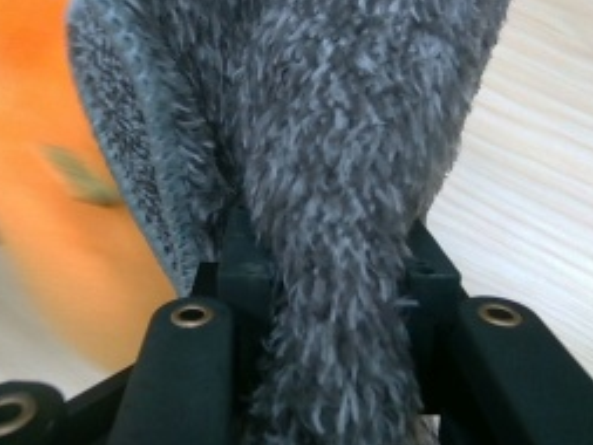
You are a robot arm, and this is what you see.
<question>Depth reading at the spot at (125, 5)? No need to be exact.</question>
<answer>About 84 millimeters</answer>
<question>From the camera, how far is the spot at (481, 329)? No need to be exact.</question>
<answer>About 71 millimeters</answer>
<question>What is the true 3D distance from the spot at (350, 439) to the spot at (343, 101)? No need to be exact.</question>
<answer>About 47 millimeters</answer>
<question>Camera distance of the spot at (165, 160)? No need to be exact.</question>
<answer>About 88 millimeters</answer>
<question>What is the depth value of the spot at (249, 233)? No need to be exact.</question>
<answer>About 85 millimeters</answer>
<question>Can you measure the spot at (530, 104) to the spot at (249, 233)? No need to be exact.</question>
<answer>About 219 millimeters</answer>
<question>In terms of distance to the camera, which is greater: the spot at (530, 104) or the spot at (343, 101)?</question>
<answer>The spot at (530, 104)</answer>
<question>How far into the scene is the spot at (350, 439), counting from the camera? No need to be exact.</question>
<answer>About 67 millimeters</answer>
